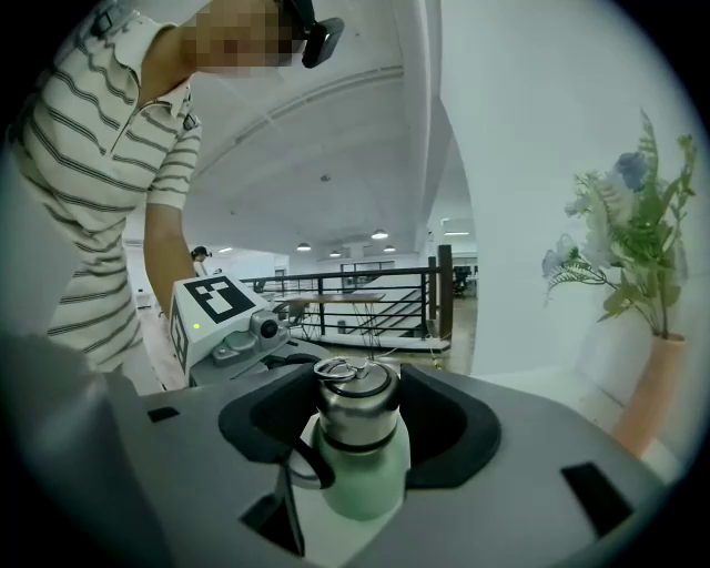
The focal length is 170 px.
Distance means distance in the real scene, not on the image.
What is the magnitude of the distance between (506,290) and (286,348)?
2.211ft

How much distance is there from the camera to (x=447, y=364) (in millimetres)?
1584

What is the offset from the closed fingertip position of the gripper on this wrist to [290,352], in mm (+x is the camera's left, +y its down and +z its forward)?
(56, 12, 41)

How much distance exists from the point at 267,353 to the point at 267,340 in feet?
0.040

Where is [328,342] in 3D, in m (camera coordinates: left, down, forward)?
(0.377, 0.806, 2.226)

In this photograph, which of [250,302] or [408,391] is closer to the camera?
[408,391]

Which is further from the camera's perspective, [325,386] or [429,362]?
[429,362]

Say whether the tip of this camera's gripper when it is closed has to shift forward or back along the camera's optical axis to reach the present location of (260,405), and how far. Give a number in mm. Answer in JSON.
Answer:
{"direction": "back", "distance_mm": 55}

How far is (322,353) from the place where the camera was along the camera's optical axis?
161 millimetres

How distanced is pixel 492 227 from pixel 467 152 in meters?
0.438

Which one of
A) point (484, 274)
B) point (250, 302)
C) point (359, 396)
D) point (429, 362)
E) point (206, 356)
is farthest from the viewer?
point (429, 362)

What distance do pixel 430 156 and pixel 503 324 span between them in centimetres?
175.8

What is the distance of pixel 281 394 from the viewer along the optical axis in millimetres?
62

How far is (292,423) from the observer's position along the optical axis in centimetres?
6.7

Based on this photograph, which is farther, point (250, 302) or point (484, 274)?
point (484, 274)

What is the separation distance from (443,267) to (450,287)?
0.257 m

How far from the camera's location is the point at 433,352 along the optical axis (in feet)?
5.968

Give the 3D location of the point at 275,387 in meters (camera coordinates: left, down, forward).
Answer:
(0.034, 0.044, 0.061)

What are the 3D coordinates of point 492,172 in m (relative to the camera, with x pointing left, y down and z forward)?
(-0.505, -0.416, 0.451)

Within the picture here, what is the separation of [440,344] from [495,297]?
1559 millimetres

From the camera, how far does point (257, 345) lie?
0.409ft

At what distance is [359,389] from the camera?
76 millimetres

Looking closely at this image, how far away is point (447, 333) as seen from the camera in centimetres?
190.4

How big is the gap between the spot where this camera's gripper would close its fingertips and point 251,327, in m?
0.087

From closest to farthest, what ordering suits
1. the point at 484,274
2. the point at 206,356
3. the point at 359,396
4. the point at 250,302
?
the point at 359,396 < the point at 206,356 < the point at 250,302 < the point at 484,274

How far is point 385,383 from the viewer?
0.264 feet

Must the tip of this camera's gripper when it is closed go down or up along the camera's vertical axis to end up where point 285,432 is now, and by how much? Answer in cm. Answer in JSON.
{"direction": "down", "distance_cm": 1.9}
